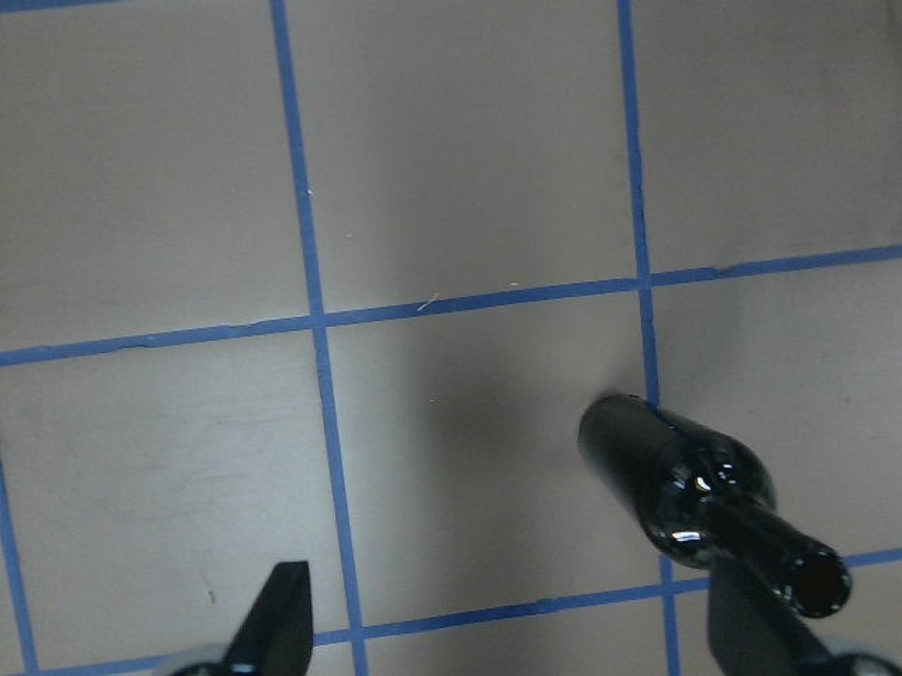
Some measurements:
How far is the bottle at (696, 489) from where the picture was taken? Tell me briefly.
Roughly 32.0 cm from the viewpoint.
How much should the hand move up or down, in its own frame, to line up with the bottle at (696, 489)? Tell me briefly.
Shift 3.2 cm down.
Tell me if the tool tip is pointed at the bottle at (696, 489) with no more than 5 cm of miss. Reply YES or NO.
NO
